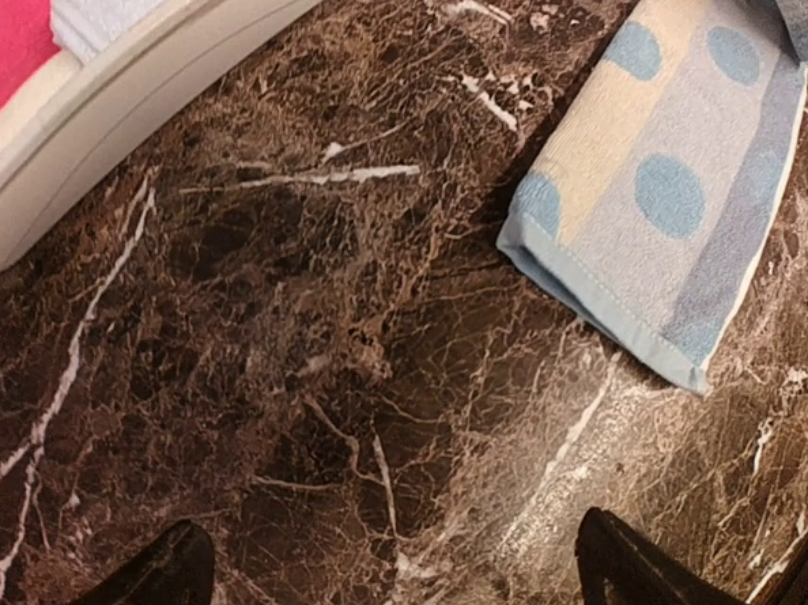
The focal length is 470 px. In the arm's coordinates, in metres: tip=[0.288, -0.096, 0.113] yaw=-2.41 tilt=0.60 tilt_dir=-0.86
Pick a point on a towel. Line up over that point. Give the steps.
Towel: at (644, 210)
Spot straight below the gripper: (392, 468)
Gap right in the image ≈ 0.123 m
Gap up in the image ≈ 0.113 m
Image right, in the arm's axes = (cos(yaw), sin(yaw)) = (cos(-2.41), sin(-2.41)) = (-0.744, -0.668)
Image up, in the arm's axes = (-sin(yaw), cos(yaw)) = (0.668, -0.744)
Move = gap right × image right + gap up × image up = 0.123 × (-0.744, -0.668) + 0.113 × (0.668, -0.744) = (-0.016, -0.166) m
New position = tip + move = (0.288, -0.096) + (-0.016, -0.166) = (0.272, -0.262) m
Distance to move = √((-0.016)² + (-0.166)²) = 0.167 m
Lined up already (within 0.02 m)? 0.167 ≥ 0.02, so no
